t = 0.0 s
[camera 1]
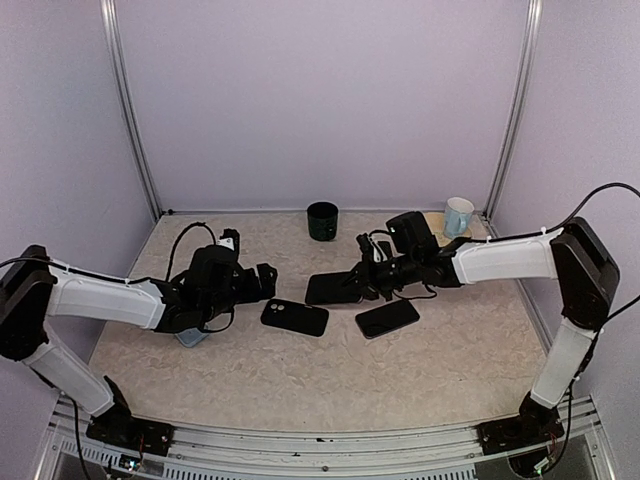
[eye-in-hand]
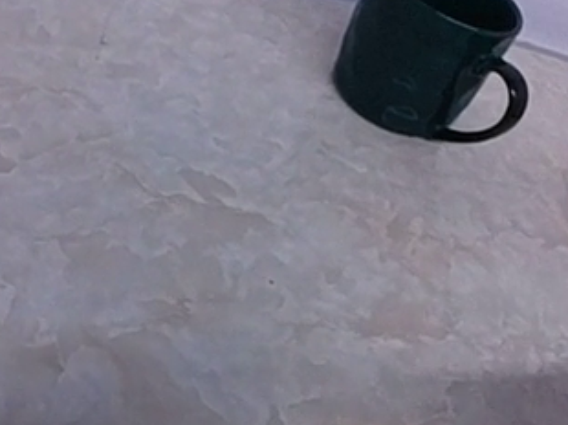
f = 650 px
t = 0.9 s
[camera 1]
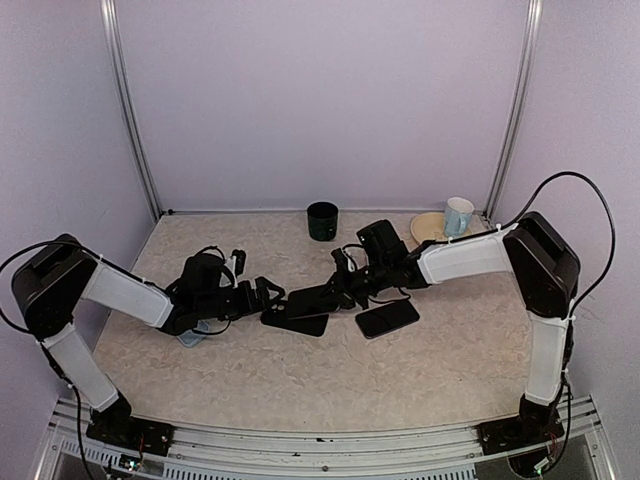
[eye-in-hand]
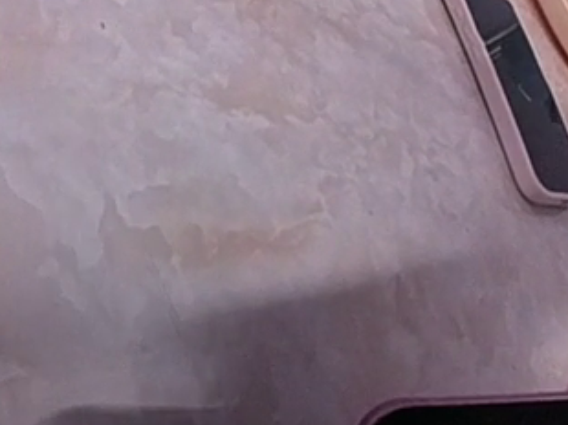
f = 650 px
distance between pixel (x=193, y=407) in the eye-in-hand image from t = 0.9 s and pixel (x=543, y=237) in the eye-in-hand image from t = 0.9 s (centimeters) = 23.0
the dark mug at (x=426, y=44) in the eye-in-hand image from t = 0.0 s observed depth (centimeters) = 32.1
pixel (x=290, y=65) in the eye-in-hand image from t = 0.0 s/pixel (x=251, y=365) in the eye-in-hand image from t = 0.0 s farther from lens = pixel (x=290, y=65) in the eye-in-hand image from t = 0.0 s
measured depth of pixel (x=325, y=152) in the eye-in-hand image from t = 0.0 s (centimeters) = 34.5
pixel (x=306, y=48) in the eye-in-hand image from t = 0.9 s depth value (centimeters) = 25.2
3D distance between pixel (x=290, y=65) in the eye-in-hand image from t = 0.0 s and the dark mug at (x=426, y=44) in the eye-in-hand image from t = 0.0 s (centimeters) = 9.6
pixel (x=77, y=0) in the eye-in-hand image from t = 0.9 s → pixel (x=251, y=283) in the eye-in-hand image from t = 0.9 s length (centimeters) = 10.3
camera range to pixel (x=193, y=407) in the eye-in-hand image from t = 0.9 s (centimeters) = 15.8
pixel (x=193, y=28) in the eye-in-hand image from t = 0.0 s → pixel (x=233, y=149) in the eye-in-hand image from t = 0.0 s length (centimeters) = 10.5
